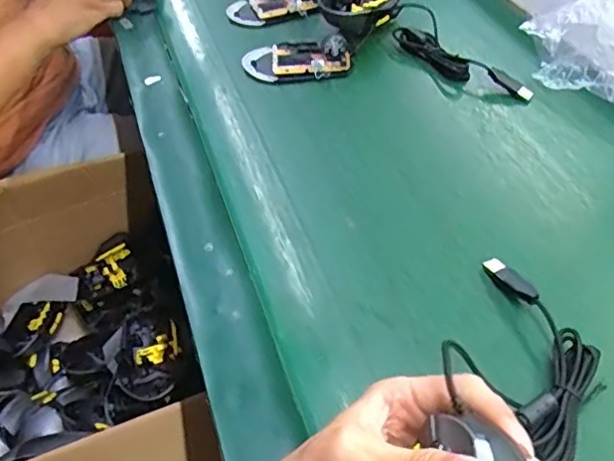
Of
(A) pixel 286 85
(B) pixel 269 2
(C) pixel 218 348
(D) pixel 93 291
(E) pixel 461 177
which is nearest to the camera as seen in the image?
(C) pixel 218 348

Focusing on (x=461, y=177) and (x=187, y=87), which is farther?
(x=187, y=87)

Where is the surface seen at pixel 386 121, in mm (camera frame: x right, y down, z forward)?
(73, -100, 546)

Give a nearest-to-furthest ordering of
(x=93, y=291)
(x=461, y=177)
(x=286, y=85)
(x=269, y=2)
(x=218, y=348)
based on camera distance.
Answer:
(x=218, y=348) < (x=461, y=177) < (x=286, y=85) < (x=269, y=2) < (x=93, y=291)

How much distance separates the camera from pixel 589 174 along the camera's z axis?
494 millimetres

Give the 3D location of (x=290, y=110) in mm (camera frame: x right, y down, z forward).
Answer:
(-16, -116, 574)

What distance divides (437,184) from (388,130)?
3.09 inches

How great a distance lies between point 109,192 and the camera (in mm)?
761

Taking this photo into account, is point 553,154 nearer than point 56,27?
Yes

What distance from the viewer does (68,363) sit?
2.290 feet

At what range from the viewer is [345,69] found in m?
0.602

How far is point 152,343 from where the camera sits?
0.611 metres

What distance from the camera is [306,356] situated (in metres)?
0.396

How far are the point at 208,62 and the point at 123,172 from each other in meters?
0.204

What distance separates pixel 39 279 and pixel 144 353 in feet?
0.927

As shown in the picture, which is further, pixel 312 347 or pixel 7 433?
pixel 7 433

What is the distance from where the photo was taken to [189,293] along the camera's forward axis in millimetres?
423

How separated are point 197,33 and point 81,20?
4.91 inches

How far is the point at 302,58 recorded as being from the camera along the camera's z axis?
61.2 cm

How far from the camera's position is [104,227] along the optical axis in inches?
30.76

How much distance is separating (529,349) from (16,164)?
684 millimetres

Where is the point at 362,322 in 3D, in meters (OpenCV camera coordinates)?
(0.038, 0.064, 0.411)

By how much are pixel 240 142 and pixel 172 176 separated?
0.072 meters
